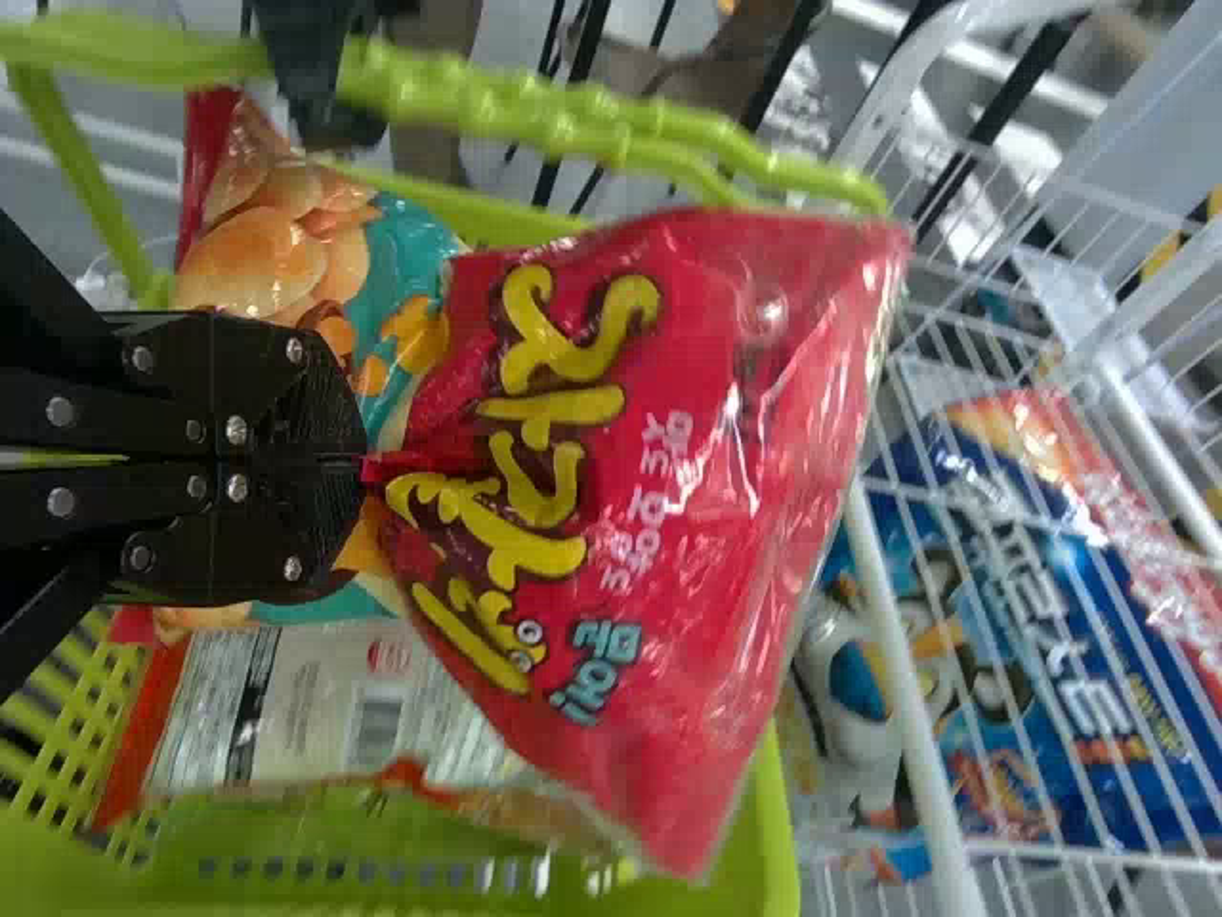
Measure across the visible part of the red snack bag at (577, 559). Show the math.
Actual size ≈ 14.0 cm
Opposite edges: (514, 749), (695, 209)
Size in pixels = √((695 - 514)² + (749 - 209)²) = 570 px
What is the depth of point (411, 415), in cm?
19.8
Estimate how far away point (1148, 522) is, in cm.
43.7
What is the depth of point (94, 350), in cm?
11.0
